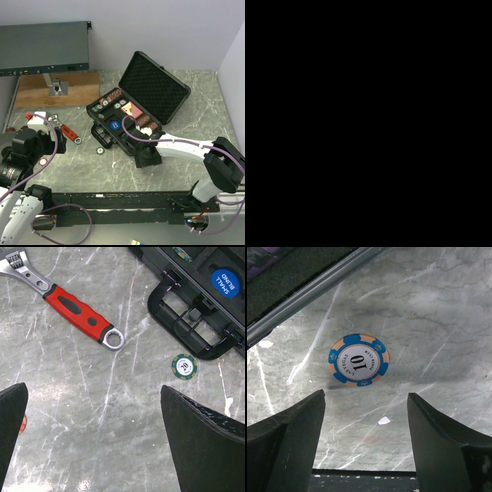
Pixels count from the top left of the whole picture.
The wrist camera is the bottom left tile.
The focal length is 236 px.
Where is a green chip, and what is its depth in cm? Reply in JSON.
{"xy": [184, 366], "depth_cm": 35.8}
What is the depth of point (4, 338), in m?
0.333
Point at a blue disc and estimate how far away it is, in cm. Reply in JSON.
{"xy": [225, 283], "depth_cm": 35.1}
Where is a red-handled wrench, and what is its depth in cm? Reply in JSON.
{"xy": [58, 304], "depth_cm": 33.7}
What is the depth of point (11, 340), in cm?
33.4
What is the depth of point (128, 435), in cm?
33.1
